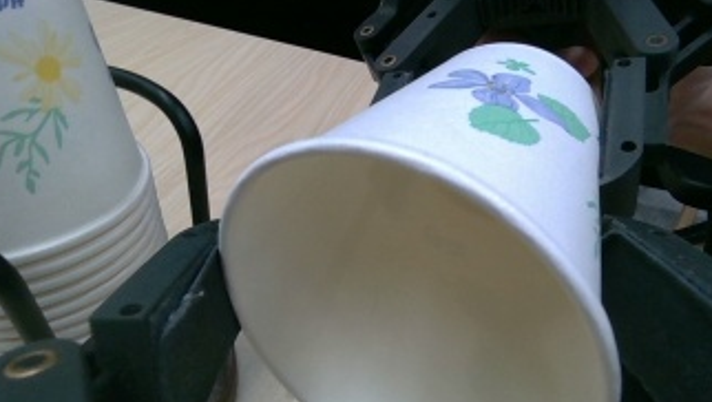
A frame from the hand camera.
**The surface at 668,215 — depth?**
158.5 centimeters.

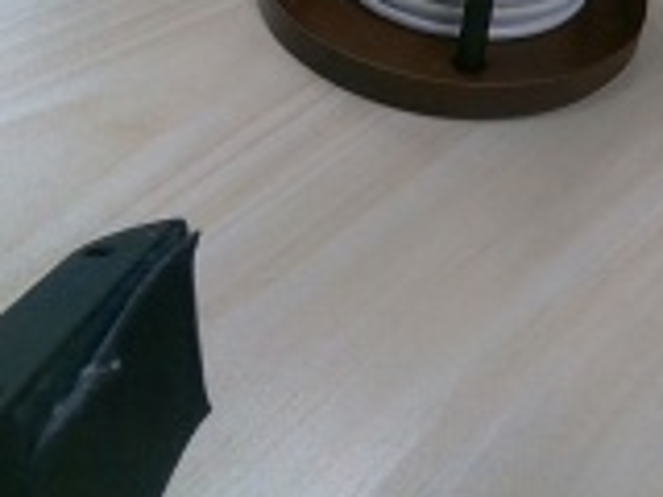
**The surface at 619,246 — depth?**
19.2 centimeters.

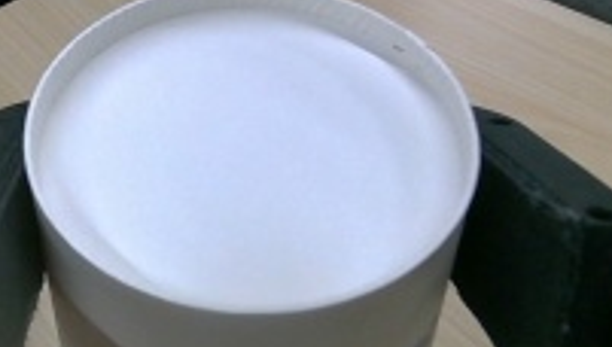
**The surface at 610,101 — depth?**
40.4 centimeters.

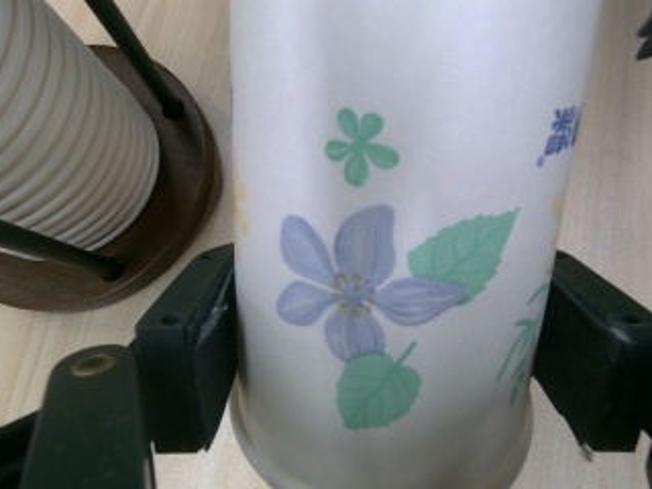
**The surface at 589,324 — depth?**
6.3 centimeters.

